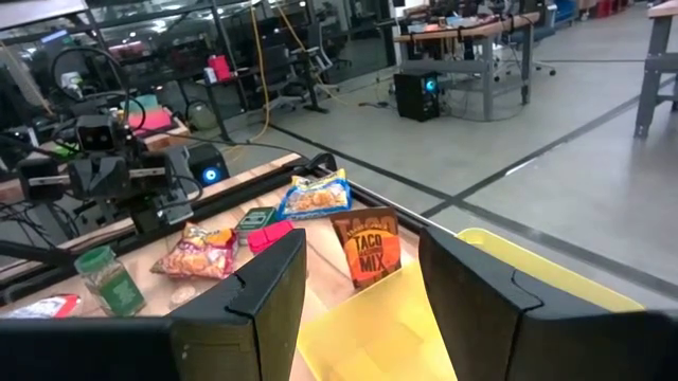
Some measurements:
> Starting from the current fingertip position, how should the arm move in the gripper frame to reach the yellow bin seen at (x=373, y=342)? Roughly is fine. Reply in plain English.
Along the gripper's own axes, the yellow bin seen at (x=373, y=342) is offset from the fingertips by 3 cm right, 24 cm down and 20 cm forward.
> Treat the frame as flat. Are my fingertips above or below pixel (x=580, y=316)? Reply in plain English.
In the frame, the fingertips are above pixel (x=580, y=316).
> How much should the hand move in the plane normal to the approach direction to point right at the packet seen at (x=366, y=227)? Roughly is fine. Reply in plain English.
In gripper coordinates, pointing the fingers straight at the packet seen at (x=366, y=227) calls for a shift of 2 cm right and 13 cm down.
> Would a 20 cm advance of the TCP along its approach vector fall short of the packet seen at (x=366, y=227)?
Yes
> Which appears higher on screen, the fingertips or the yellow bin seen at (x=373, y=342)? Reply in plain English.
In the photo, the fingertips appear higher than the yellow bin seen at (x=373, y=342).
